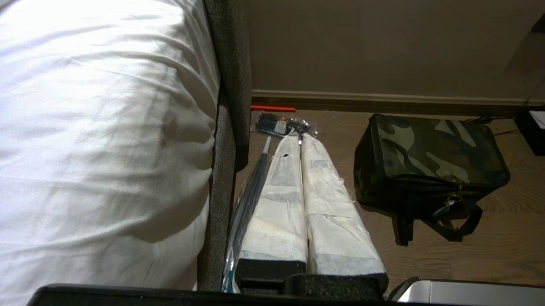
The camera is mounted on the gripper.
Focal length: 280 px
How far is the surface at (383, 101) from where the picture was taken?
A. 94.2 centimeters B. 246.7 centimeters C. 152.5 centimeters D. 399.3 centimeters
A
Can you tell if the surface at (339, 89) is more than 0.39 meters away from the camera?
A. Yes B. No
A
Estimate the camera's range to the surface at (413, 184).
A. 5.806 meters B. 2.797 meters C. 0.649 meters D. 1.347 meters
C
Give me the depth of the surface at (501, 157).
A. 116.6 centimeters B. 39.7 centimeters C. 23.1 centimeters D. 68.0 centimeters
D
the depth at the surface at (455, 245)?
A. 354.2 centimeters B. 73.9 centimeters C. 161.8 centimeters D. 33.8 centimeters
B
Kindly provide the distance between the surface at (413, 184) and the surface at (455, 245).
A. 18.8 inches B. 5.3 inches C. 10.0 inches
C
